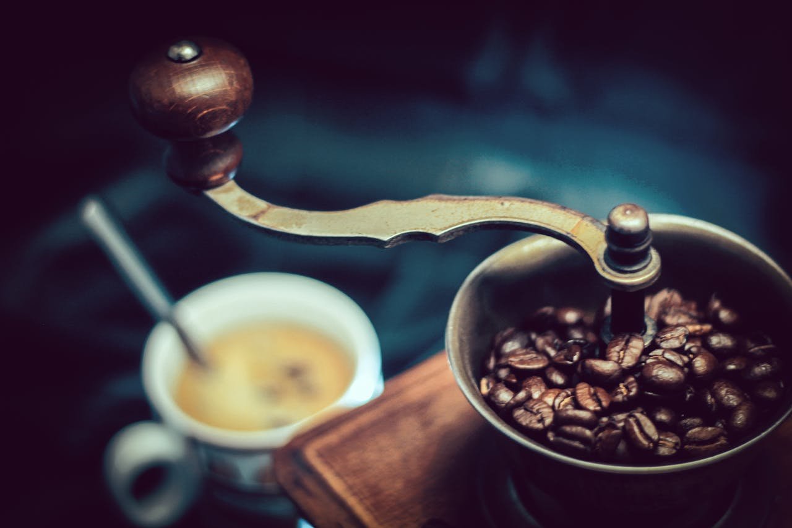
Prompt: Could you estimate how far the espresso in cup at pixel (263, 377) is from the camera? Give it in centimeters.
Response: About 44.7 centimeters from the camera.

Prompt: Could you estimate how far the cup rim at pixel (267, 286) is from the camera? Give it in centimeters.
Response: About 45.0 centimeters from the camera.

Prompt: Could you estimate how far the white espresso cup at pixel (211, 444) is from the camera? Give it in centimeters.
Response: About 40.9 centimeters from the camera.

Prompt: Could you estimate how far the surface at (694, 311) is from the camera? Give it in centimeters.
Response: About 31.6 centimeters from the camera.

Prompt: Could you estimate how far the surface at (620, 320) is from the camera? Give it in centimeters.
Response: About 29.8 centimeters from the camera.

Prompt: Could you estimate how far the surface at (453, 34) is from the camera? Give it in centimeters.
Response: About 45.2 centimeters from the camera.

